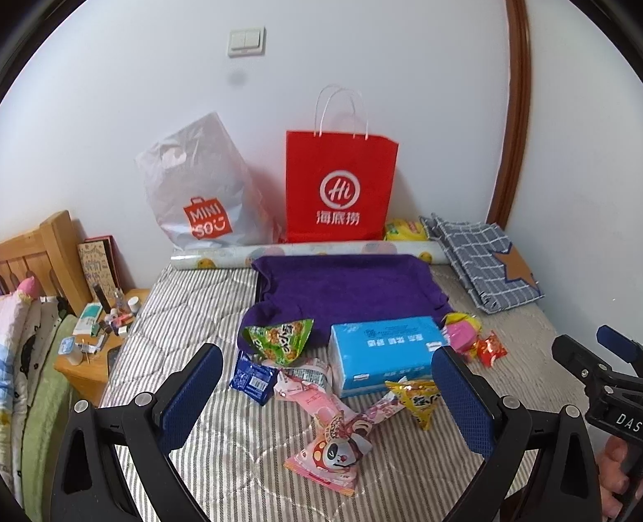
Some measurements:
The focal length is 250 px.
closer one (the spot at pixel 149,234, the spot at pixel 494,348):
the spot at pixel 494,348
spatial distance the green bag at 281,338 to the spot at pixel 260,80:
56.8 cm
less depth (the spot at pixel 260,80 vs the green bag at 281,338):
the green bag at 281,338
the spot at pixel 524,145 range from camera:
54.9 cm
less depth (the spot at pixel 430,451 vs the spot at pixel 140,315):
the spot at pixel 430,451
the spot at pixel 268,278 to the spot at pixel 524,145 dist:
84.6 cm
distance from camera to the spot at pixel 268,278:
46.9 cm
